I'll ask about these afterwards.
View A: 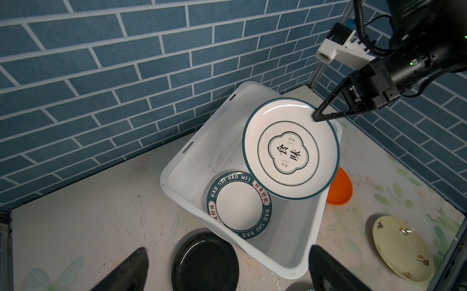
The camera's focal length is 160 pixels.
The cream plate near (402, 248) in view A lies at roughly 45.0 cm from the camera.
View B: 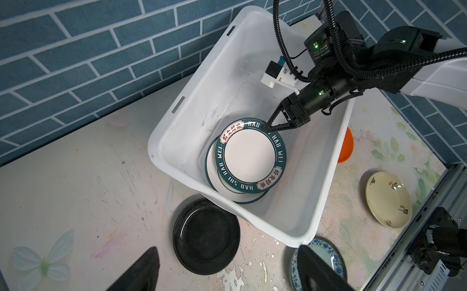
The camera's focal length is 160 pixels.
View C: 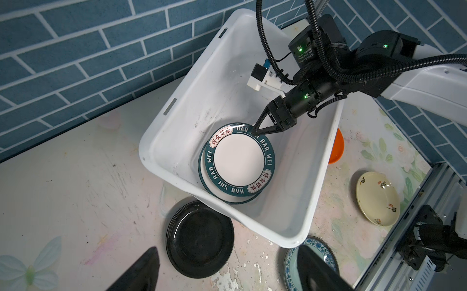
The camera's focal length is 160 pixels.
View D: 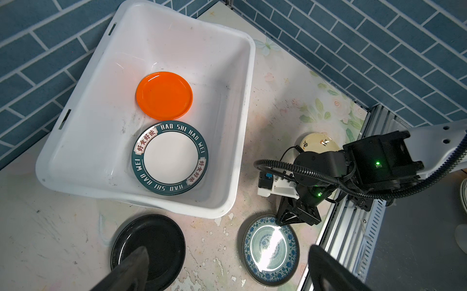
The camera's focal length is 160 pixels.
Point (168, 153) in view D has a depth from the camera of 41.6 cm.
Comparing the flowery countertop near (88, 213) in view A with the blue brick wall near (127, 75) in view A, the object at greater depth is the flowery countertop.
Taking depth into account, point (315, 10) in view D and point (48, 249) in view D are 94.7 cm apart.
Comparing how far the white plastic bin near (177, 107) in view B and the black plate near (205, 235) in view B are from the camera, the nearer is the white plastic bin.
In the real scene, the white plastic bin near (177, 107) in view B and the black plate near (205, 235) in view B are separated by 26.4 cm, point to point.
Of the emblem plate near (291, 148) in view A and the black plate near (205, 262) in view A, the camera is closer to the emblem plate.
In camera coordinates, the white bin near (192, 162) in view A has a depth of 39.3 cm.
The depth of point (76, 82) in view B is 32.1 cm.
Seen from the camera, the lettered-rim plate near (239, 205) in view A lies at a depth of 45.1 cm.
